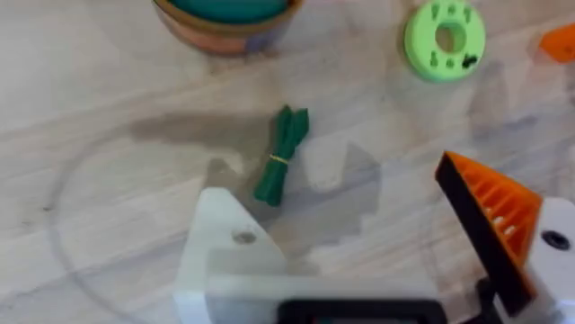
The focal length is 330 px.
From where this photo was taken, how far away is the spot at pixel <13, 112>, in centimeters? 29.4
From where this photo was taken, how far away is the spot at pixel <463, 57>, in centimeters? 36.7
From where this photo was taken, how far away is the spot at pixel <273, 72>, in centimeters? 34.3
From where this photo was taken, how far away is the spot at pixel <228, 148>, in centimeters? 32.9
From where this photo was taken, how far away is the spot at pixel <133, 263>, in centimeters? 30.5
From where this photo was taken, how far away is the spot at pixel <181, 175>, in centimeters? 31.8
